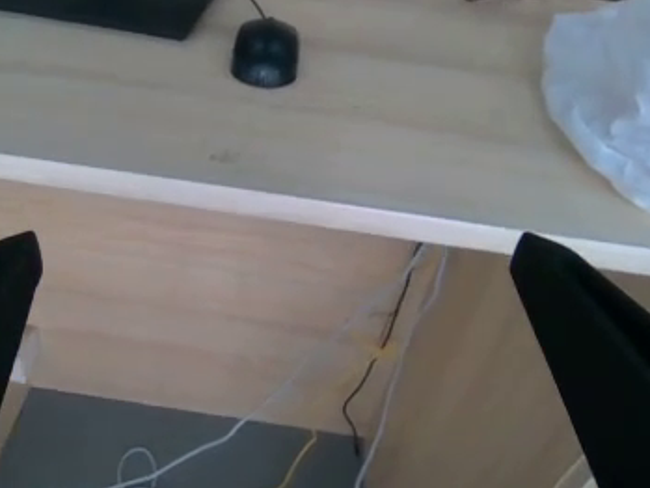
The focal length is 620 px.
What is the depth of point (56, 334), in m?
1.128
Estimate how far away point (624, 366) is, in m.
0.095
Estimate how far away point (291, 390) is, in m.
1.173
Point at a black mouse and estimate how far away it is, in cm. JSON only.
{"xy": [267, 38], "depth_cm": 44.5}
